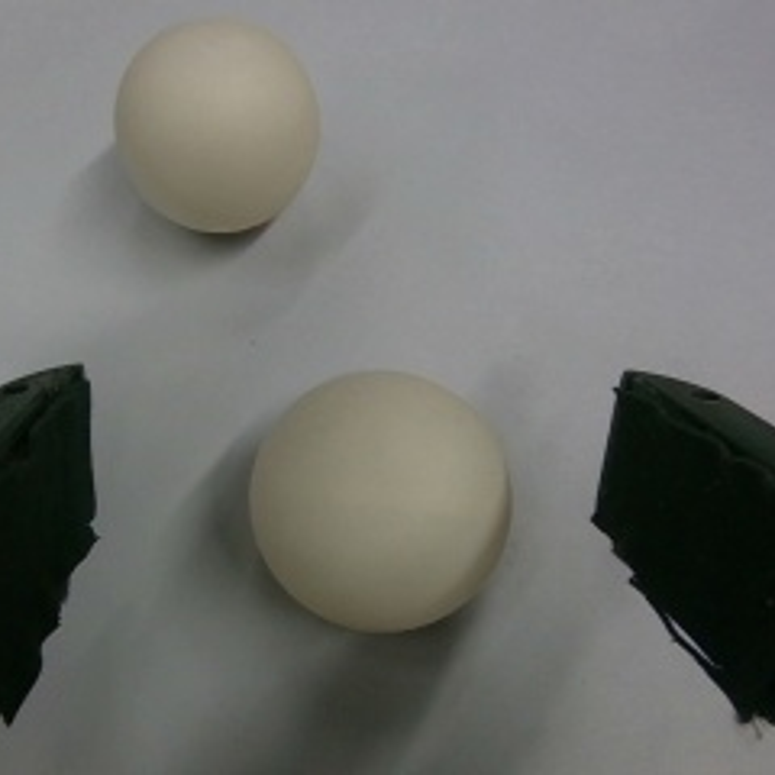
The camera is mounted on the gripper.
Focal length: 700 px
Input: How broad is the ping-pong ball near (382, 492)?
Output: About 3.7 cm across.
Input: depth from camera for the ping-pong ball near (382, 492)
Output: Looks like 9.4 cm.
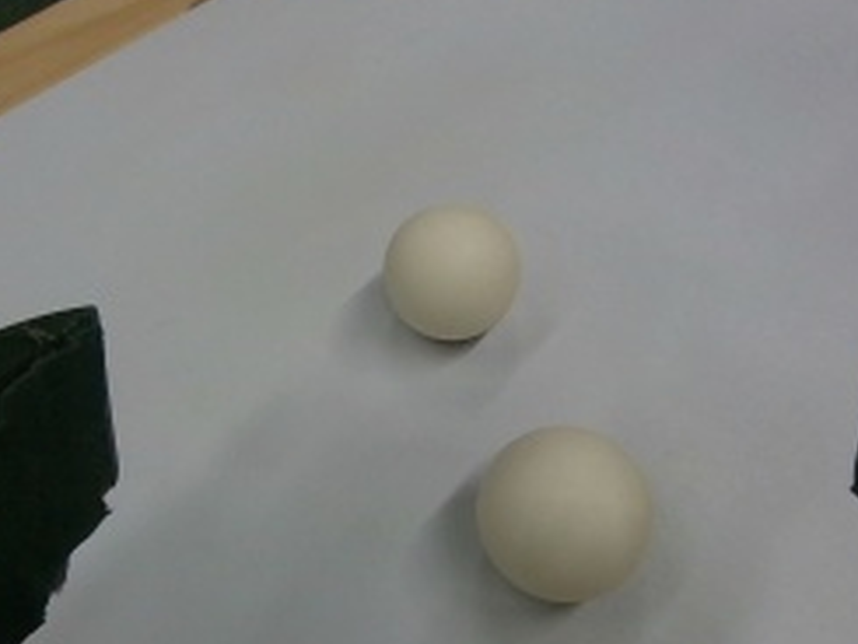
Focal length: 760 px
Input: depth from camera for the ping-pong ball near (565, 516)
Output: Looks like 16.1 cm.
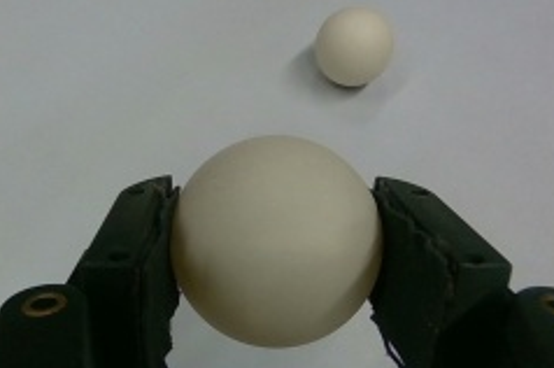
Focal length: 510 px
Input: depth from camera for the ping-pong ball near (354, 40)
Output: Looks like 24.9 cm.
